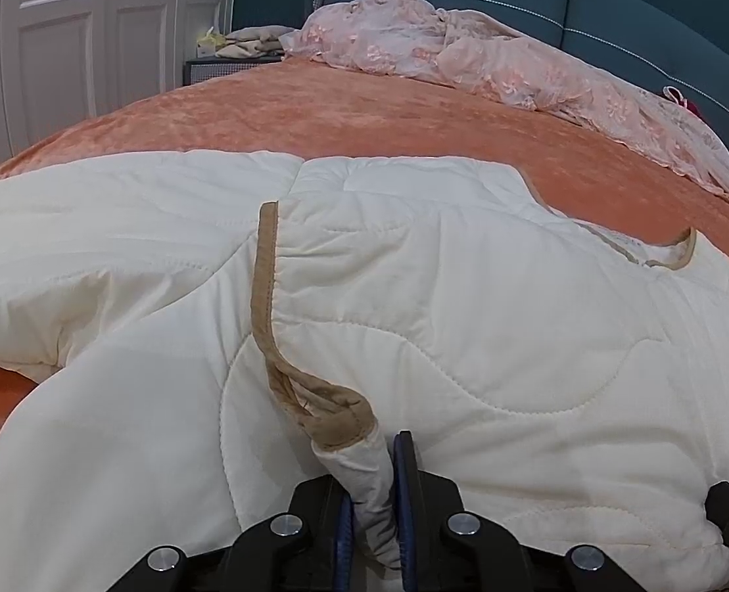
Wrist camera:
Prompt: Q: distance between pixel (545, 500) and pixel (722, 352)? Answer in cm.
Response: I get 14.3 cm.

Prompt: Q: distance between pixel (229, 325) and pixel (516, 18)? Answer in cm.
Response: I get 156.8 cm.

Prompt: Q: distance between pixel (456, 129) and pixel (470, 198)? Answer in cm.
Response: I get 32.0 cm.

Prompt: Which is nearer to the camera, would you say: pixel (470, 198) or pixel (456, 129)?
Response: Closer: pixel (470, 198)

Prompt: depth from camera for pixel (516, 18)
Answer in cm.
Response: It's roughly 114.3 cm from the lens.

